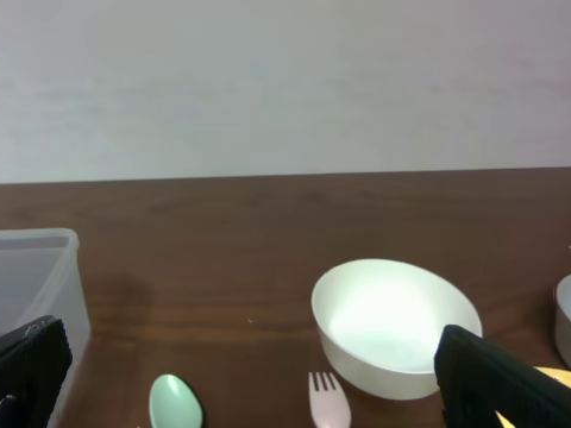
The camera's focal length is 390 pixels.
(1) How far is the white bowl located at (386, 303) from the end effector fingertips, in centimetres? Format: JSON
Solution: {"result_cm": 27.5}
